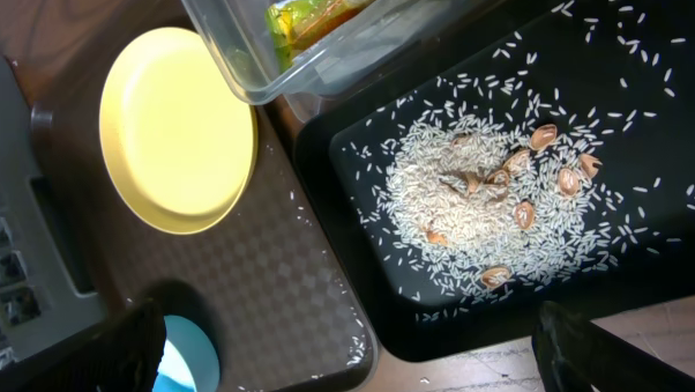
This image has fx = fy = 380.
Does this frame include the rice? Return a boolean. True
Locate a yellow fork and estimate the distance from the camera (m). The camera can't see the yellow fork from here.
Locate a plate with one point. (181, 127)
